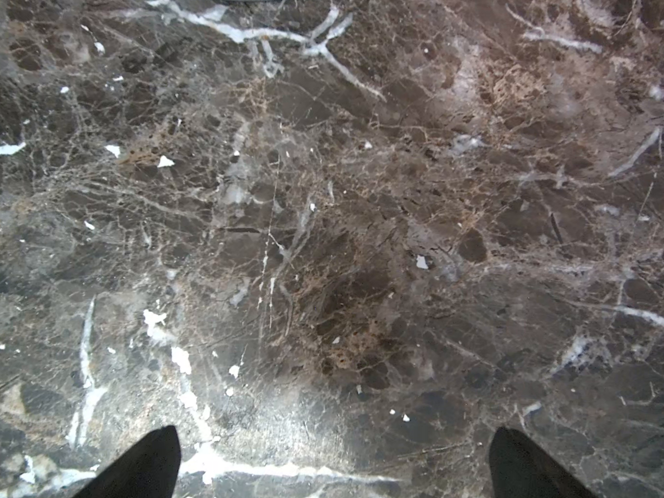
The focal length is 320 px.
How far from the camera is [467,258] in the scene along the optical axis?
0.594 ft

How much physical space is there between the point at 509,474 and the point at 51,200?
0.231m

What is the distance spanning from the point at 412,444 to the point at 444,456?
1.9 centimetres

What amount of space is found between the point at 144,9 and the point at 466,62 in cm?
18.3

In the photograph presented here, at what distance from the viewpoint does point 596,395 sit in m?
0.177

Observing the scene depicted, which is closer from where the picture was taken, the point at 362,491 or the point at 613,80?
the point at 362,491

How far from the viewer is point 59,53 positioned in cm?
18.2

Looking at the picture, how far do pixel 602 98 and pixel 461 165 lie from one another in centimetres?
9.2

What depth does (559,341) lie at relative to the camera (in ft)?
0.587

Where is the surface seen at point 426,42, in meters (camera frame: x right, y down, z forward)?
(0.054, -0.111, 0.191)

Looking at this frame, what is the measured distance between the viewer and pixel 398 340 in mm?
176

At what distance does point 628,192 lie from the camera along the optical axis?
0.617ft

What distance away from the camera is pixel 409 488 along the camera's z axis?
16.9 centimetres

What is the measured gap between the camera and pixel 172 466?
0.090 meters

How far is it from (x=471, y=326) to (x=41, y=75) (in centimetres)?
26.8

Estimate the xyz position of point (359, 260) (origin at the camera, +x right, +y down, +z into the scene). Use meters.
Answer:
(0.015, 0.006, 0.179)

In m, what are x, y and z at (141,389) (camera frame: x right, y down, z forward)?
(-0.100, 0.069, 0.168)

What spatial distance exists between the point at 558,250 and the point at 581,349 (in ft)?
0.173

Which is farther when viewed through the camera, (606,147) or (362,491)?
(606,147)

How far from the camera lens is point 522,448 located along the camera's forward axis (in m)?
0.078
